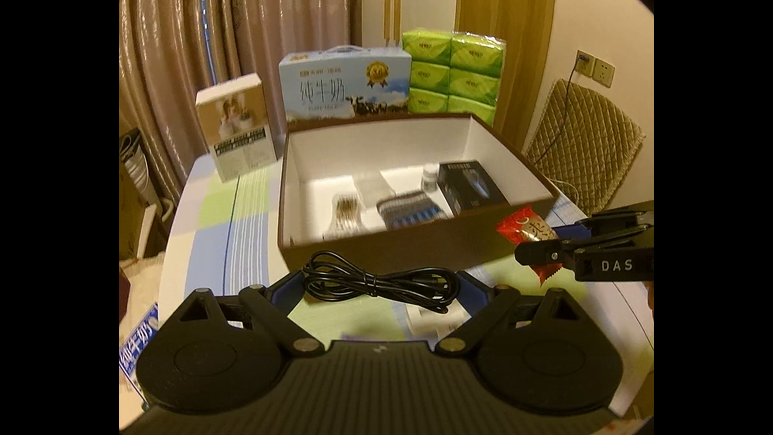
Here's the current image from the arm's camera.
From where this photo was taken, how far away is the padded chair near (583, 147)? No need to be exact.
About 656 mm

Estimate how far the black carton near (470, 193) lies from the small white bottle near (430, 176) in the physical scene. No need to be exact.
About 74 mm

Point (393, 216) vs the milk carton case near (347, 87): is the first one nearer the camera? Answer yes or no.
Yes

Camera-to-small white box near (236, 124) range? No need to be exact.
About 389 mm

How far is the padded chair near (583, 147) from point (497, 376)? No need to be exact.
About 977 mm

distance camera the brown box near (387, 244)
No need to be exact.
About 233 mm

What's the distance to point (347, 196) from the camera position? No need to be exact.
About 389 mm

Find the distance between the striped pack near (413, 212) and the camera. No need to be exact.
About 367 mm

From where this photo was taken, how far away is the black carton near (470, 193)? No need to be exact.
About 371 mm

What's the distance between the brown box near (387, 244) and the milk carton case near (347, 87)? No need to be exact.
About 376 mm

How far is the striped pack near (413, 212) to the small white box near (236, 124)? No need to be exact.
About 359 mm

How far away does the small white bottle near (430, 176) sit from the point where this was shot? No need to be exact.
About 407 mm

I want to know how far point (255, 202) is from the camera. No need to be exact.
About 410 mm

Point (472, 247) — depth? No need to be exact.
About 284 mm

